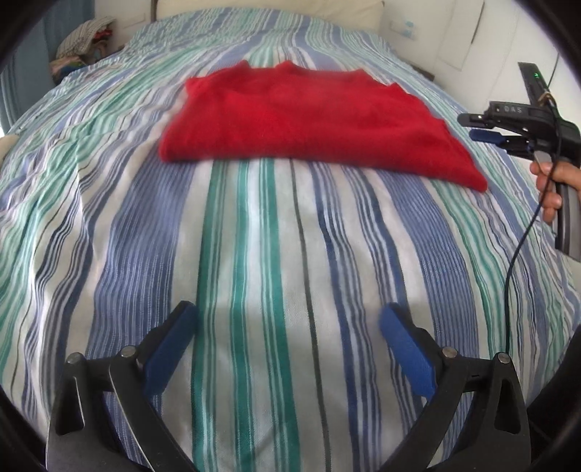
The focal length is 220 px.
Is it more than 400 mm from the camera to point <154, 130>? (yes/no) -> No
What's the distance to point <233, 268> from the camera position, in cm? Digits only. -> 11.6
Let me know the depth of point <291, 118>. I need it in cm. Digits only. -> 18.0
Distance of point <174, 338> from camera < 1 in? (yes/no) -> No
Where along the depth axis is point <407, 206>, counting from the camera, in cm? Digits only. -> 15.7
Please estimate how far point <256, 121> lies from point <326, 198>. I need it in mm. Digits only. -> 93
